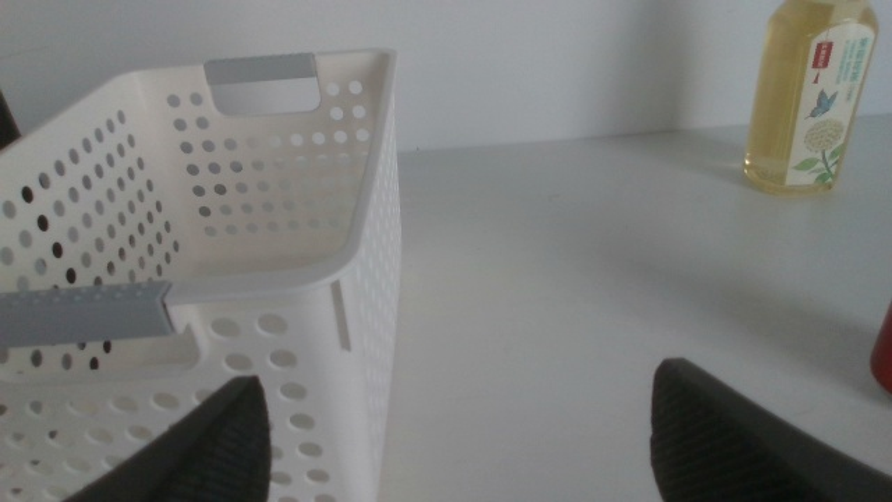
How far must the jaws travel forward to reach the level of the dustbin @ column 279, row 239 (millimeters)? 344 mm
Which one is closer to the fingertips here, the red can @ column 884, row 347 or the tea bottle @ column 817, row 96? The red can
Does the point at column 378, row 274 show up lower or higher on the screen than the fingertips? Higher
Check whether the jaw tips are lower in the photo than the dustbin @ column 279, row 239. Yes
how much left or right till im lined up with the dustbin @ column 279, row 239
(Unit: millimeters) 128 mm left
